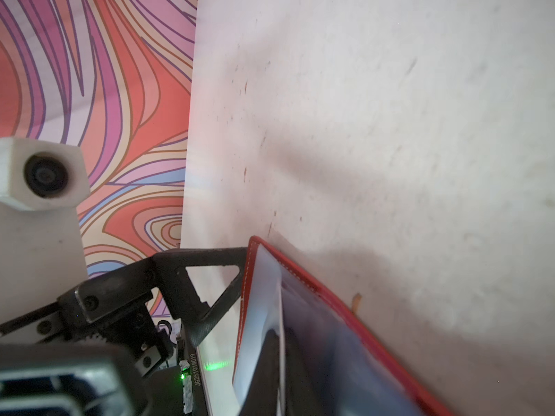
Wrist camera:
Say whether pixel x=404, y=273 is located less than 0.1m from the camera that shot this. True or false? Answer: True.
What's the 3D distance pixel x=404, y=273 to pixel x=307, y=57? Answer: 0.097m.
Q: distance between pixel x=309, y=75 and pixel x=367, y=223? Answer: 0.071m.
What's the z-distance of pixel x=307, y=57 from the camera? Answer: 0.110m.
